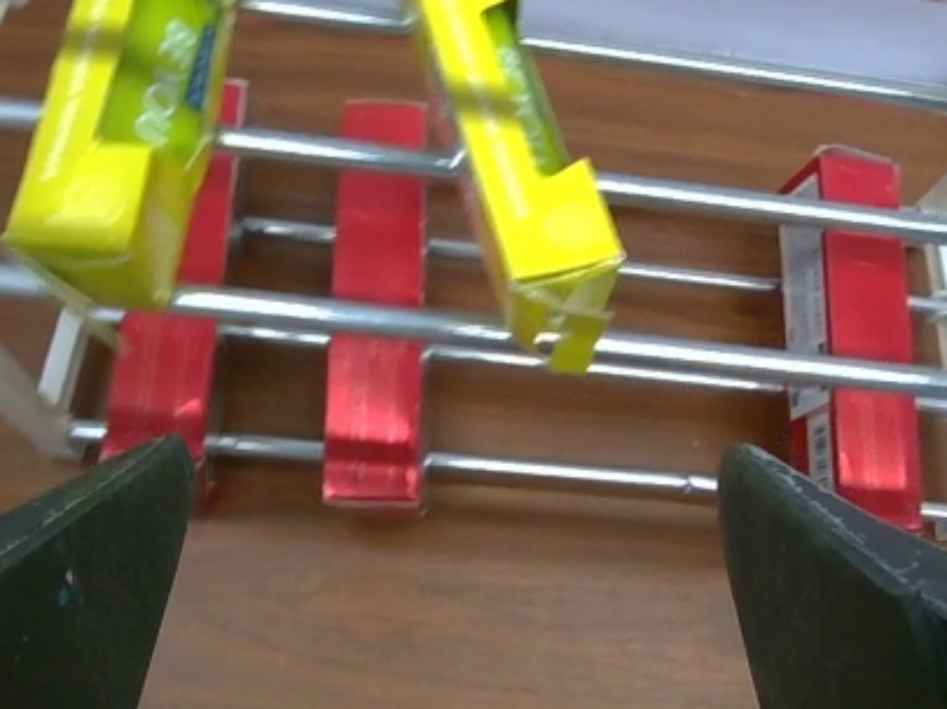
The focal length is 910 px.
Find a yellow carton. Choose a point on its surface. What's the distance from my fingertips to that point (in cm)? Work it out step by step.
Where the fingertips would meet: at (451, 465), depth ≈ 14.8 cm
Yellow carton: at (120, 148), depth ≈ 24.0 cm
Forward = object depth − fingertip depth = 24.0 − 14.8 = 9.2 cm
Right of the fingertips ≈ -9.3 cm
Down from the fingertips ≈ -6.8 cm
Straight-line distance = √(forward² + right² + down²) = √(9.2² + (-9.3)² + (-6.8)²) = 14.7 cm
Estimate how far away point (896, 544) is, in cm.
10.0
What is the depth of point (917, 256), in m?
0.534
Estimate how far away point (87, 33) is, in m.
0.250
